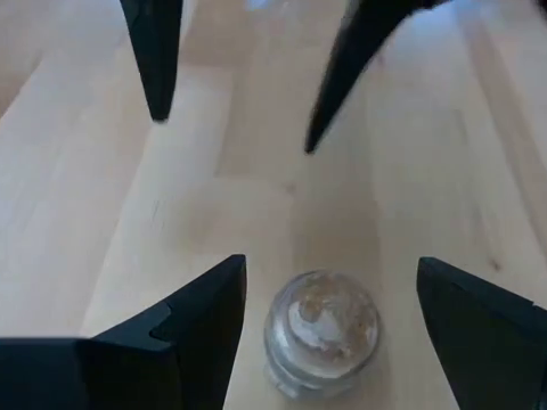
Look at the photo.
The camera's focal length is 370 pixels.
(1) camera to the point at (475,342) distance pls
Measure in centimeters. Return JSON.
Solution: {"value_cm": 7.4}
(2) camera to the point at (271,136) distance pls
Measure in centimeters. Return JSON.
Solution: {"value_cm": 23.8}
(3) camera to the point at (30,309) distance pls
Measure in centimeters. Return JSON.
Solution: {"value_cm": 17.2}
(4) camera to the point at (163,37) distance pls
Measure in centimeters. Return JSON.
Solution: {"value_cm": 13.5}
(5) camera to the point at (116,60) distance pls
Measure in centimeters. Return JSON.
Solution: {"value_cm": 27.2}
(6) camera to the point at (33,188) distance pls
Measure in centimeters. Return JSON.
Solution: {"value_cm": 20.9}
